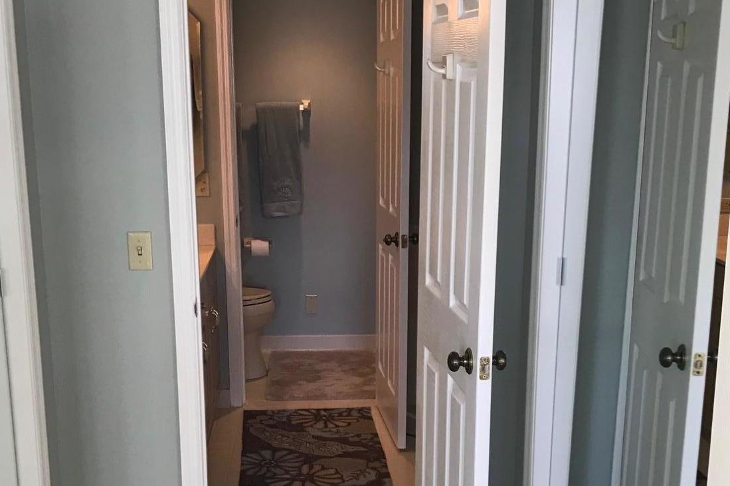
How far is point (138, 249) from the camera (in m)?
3.157
